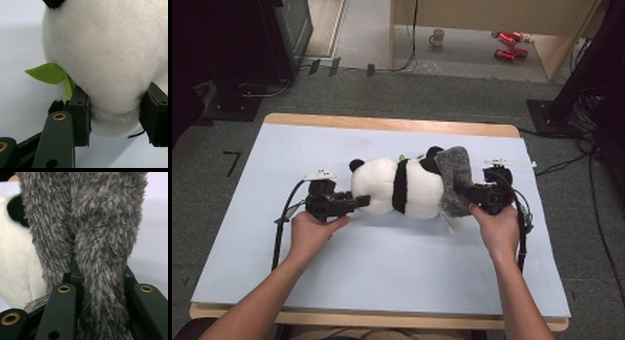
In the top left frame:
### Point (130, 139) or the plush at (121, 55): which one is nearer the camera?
Should be the plush at (121, 55).

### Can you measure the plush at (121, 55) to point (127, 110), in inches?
My estimate is 1.3 inches.

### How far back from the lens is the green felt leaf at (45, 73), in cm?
Depth: 10.0 centimeters.

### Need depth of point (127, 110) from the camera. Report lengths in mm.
It's about 89 millimeters away.

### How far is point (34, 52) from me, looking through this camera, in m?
Point (34, 52) sits about 0.188 meters away.

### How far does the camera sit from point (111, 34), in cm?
Looks like 8.7 centimeters.

